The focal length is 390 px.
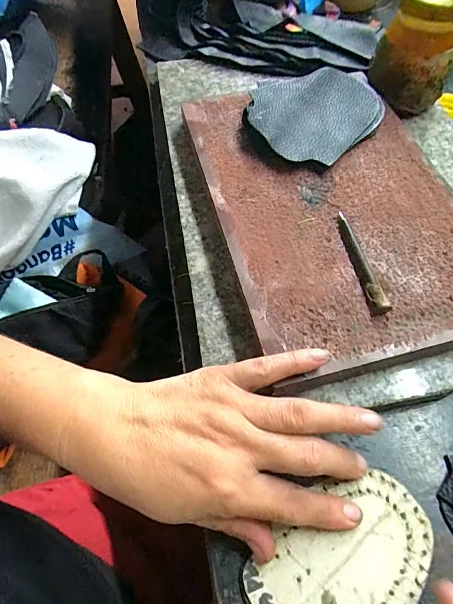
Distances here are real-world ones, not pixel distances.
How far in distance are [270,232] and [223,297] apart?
58 mm

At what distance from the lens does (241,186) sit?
302 millimetres

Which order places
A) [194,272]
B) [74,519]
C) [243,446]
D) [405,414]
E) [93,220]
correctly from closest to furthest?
[243,446] → [405,414] → [194,272] → [74,519] → [93,220]

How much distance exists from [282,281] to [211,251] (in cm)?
6.8

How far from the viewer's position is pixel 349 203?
0.956 feet

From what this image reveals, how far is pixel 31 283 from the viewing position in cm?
49.2

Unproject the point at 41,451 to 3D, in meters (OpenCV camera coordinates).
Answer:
(-0.097, 0.078, 0.201)

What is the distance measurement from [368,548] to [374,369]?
0.328 feet

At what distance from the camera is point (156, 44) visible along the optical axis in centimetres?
49.6

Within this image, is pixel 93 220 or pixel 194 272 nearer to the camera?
pixel 194 272

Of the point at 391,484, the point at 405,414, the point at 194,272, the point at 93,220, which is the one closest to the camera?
the point at 391,484

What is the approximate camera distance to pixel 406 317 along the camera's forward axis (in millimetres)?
243

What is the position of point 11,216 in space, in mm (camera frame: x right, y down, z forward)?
(-292, -117, 523)

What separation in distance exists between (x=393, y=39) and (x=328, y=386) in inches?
12.35

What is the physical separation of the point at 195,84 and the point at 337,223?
24.1cm

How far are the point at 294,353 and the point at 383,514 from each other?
0.344 feet

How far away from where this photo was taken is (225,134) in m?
0.332

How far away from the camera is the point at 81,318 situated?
18.63 inches

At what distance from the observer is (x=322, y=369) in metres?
0.226

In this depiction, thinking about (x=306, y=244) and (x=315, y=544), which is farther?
(x=306, y=244)

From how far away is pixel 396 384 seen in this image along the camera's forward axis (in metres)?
0.244

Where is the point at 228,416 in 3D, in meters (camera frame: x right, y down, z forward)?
(0.001, 0.061, 0.204)

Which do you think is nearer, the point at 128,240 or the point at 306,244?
the point at 306,244
